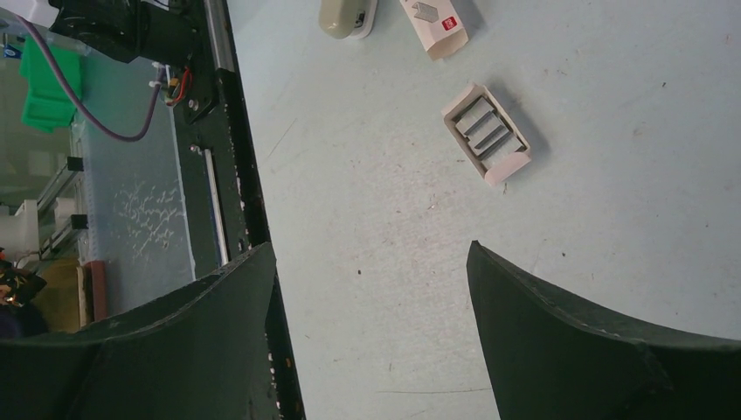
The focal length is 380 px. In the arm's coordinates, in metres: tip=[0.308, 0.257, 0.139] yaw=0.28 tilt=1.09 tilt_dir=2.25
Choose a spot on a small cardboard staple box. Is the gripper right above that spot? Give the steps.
Small cardboard staple box: at (508, 165)
Spot straight below the gripper: (485, 245)
Gap right in the image ≈ 0.021 m
Gap up in the image ≈ 0.049 m
Image right, in the arm's axes = (cos(yaw), sin(yaw)) = (cos(0.28), sin(0.28)) = (0.961, 0.276)
Image up, in the arm's axes = (-sin(yaw), cos(yaw)) = (-0.276, 0.961)
Move = gap right · image right + gap up · image up = 0.021 · (0.961, 0.276) + 0.049 · (-0.276, 0.961) = (0.007, 0.053) m
Goal = tip + move = (0.308, 0.257) + (0.007, 0.053) = (0.315, 0.310) m
Distance to move = √(0.007² + 0.053²) = 0.053 m
Lined up (within 0.02 m)? 0.053 ≥ 0.02, so no
